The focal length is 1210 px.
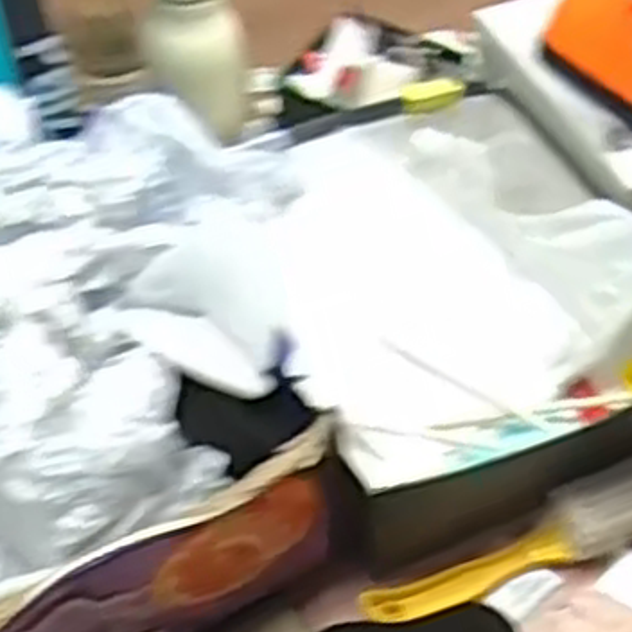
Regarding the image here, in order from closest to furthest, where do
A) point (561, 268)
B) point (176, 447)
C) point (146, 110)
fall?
point (176, 447) → point (146, 110) → point (561, 268)

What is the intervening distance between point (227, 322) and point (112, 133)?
0.125 metres

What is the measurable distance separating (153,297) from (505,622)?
273mm

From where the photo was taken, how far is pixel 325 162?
884 mm

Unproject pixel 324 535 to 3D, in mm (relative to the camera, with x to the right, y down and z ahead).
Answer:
(4, 128, 704)

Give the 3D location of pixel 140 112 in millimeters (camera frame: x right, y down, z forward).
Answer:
(-97, -115, 728)

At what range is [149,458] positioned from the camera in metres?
0.625

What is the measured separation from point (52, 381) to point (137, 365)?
41mm

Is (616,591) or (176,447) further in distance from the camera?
(616,591)

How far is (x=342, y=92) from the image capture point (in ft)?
3.171

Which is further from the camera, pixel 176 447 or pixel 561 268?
pixel 561 268

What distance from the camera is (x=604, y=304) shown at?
813 mm

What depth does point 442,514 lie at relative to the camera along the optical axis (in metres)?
0.783

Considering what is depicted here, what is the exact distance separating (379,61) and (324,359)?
0.264 m

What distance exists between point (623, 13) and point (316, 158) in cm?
23.8

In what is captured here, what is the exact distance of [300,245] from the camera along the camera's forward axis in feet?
2.853

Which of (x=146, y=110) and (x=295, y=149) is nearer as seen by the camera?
(x=146, y=110)

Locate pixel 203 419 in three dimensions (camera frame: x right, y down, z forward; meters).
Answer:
(-0.059, 0.055, 0.656)

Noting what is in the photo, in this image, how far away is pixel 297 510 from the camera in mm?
677

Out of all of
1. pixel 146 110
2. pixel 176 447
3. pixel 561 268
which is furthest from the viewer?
pixel 561 268

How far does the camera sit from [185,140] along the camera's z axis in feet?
2.376

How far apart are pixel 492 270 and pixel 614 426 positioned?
6.06 inches

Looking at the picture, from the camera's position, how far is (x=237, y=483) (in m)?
0.637
